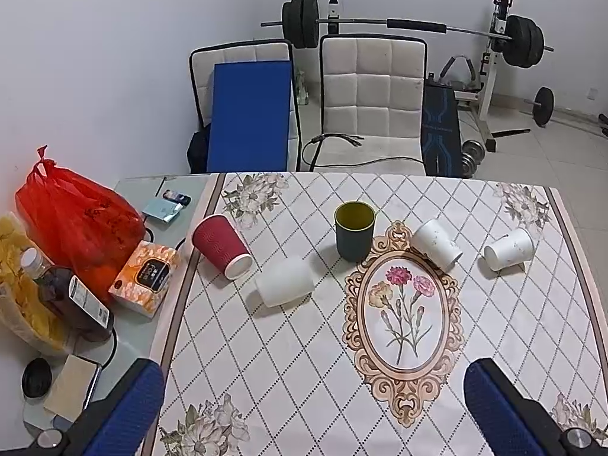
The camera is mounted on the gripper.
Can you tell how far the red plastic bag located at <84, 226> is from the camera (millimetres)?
Approx. 600 mm.
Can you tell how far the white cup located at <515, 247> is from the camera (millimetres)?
Approx. 614 mm.
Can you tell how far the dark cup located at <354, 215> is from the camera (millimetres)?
Approx. 645 mm.
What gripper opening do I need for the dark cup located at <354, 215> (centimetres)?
Approx. 6 cm.
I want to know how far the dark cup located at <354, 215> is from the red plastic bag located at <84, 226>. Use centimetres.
Approx. 52 cm.
